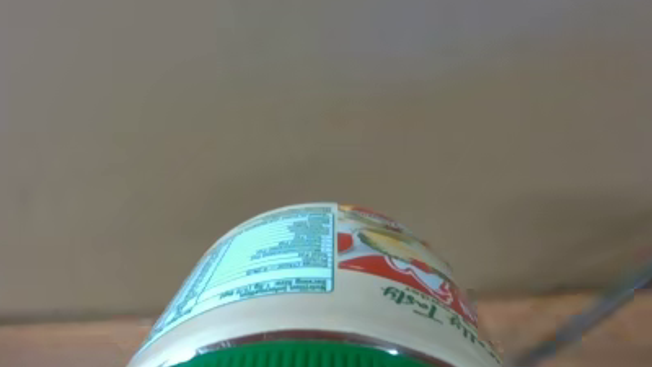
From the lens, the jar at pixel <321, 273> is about 0.077 metres away.
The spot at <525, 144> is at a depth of 0.187 metres.
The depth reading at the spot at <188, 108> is 0.204 metres.
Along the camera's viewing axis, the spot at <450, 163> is 0.199 metres out.
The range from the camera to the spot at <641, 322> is 0.224 metres.
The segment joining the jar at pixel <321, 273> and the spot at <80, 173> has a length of 0.205 metres.
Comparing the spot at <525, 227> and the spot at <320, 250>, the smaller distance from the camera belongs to the spot at <320, 250>.
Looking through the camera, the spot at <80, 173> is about 0.247 metres away.
